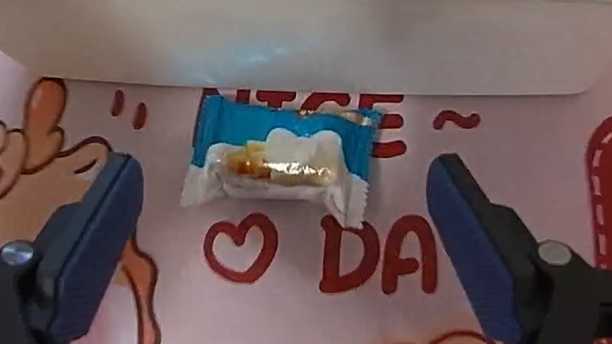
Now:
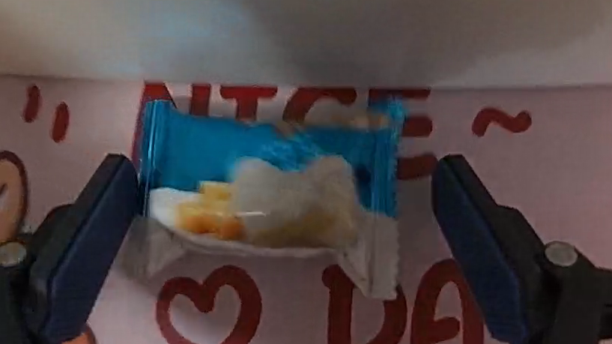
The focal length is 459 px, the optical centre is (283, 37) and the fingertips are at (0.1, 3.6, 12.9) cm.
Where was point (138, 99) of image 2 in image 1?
[198, 100]
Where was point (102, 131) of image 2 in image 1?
[171, 122]
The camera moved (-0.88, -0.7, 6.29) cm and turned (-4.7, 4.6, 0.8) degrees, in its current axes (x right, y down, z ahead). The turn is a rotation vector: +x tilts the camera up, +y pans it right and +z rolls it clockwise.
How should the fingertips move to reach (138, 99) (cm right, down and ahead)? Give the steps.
Same point in image 1: (198, 100)
Lens distortion: small
Corrected for the turn = (198, 100) rotated by (4.7, -4.6, -0.8) degrees = (161, 64)
Disparity in y = 64 − 99 = -35 px
Pixels from centre = 64 − 37 = 27 px
Depth = (focal length × move down − pixels from centre × move ahead) ÷ disparity = (459 × (-0.7) − 27 × 6.29) ÷ (-35) = (-321.3 − 169.83) ÷ (-35) = -491.13 ÷ (-35) = 14.0 cm
Right of the camera ≈ -4.6 cm
Down from the camera ≈ 2.0 cm
From the fingertips = (right, down, depth) − fingertips = (-4.6, 2.0, 14.0) − (0.1, 3.6, 12.9) = (-4.7, -1.6, 1.1) cm
Between the fingers? maybe
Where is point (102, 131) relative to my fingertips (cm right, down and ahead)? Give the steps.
Same point in image 1: (171, 122)
Lens distortion: noticeable, but triangulation still works here
Corrected for the turn = (171, 122) rotated by (4.7, -4.6, -0.8) degrees = (134, 87)
Disparity in y = 87 − 131 = -44 px
Pixels from centre = 87 − 37 = 50 px
Depth = (focal length × move down − pixels from centre × move ahead) ÷ disparity = (459 × (-0.7) − 50 × 6.29) ÷ (-44) = (-321.3 − 314.5) ÷ (-44) = -635.8 ÷ (-44) = 14.4 cm
Right of the camera ≈ -6.1 cm
Down from the camera ≈ 3.2 cm
From the fingertips = (right, down, depth) − fingertips = (-6.1, 3.2, 14.4) − (0.1, 3.6, 12.9) = (-6.2, -0.4, 1.5) cm
Between the fingers? no
